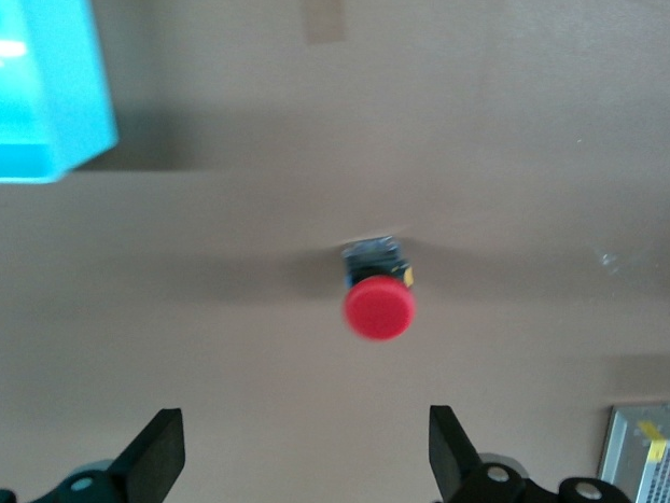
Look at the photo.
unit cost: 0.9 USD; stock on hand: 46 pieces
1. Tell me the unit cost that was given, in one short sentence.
The unit cost is 0.9 USD.
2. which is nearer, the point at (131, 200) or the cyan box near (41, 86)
The cyan box near (41, 86), it seems.
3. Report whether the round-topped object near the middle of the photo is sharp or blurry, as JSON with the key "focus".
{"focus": "blurry"}
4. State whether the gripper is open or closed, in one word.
Open
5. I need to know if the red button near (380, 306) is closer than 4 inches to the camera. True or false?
false
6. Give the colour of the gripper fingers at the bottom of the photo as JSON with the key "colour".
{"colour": "black"}
